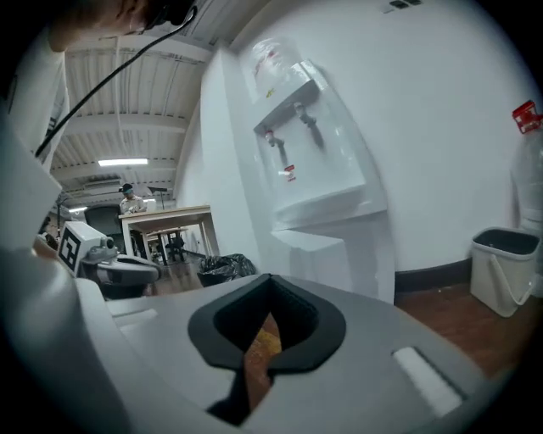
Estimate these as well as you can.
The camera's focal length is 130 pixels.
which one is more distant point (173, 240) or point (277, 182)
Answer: point (173, 240)
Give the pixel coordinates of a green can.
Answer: not found
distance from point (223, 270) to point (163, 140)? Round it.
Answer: 4.00 m
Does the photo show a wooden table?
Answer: yep
